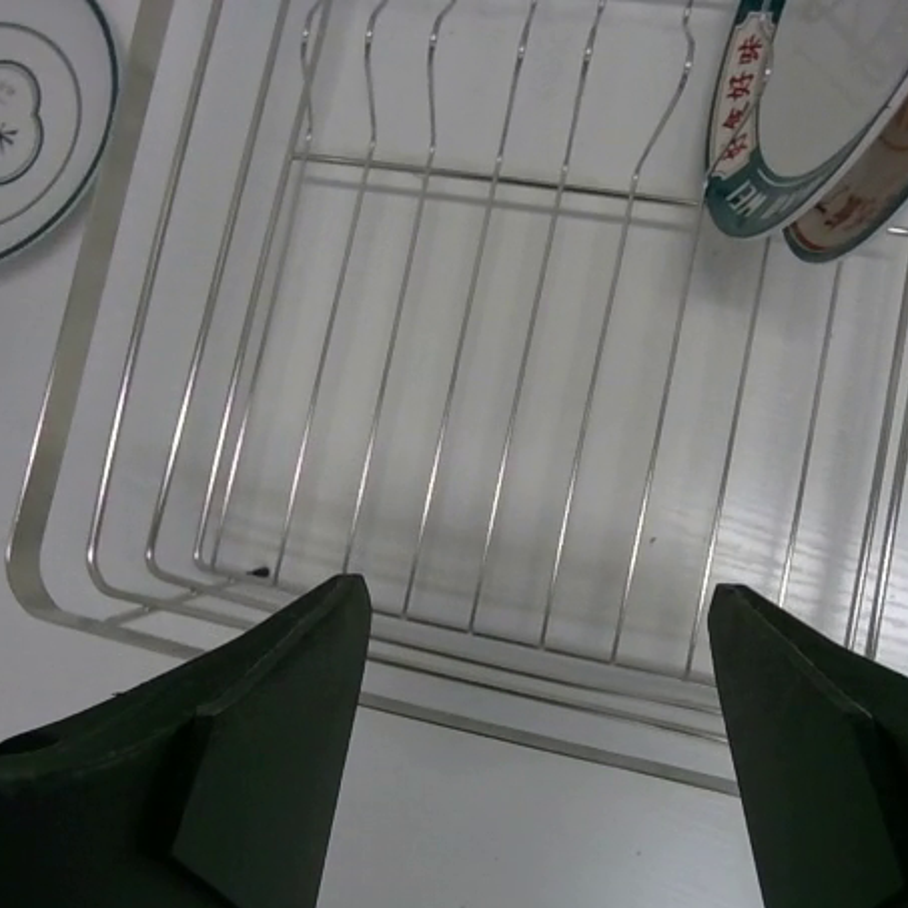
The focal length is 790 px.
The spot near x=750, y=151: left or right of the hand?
Right

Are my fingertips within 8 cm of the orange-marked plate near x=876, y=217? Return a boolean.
False

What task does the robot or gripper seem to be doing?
It seems to be putting dishes into a drying rack or taking them out.

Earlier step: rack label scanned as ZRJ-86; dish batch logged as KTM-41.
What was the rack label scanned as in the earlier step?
ZRJ-86

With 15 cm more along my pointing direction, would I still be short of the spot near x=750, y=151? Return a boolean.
True

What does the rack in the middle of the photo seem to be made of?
Shiny metal wire

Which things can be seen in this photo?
A wire dish rack, a few patterned dishes, a white surface and two dark gripper fingers are in view.

